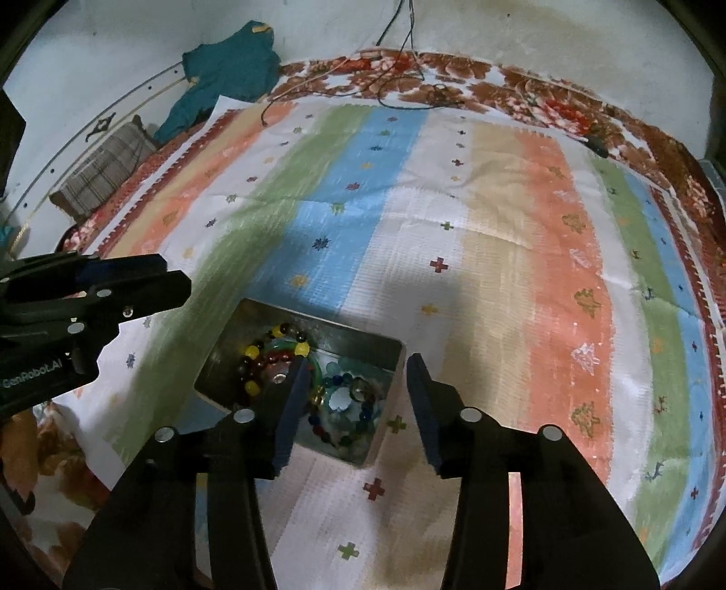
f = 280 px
Point 212,189 sits 0.422 m from the camera.
In the real scene, point 312,287 and point 184,121 are separated by 0.814 m, point to point.
The nearer to the camera, of point 519,362 and point 542,418, is point 542,418.
From the lens, point 184,121 is about 0.620 m away.
From where the picture was taken, point 312,287 is about 0.296 m away.
The range from the camera to the shallow metal tray located at 390,350 is 0.198 m.
In camera coordinates, point 526,374 has a depth of 0.221 m.
